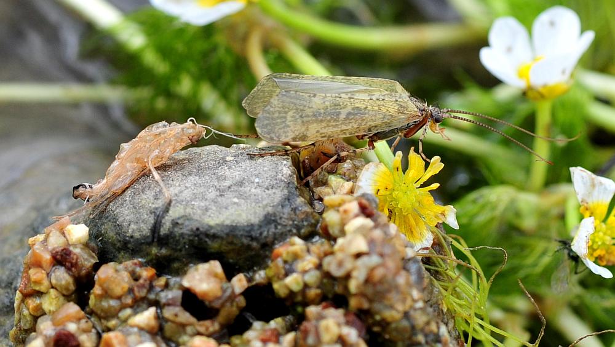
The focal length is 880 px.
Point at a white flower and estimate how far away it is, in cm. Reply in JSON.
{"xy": [537, 53], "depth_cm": 12.1}
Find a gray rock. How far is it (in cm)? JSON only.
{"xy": [207, 211], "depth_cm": 8.4}
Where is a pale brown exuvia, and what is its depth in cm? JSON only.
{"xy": [139, 163], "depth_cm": 9.0}
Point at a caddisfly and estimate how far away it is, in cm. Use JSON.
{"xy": [348, 112], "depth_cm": 9.3}
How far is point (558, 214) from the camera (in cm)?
12.3
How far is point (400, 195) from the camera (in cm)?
8.9
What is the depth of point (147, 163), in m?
0.091
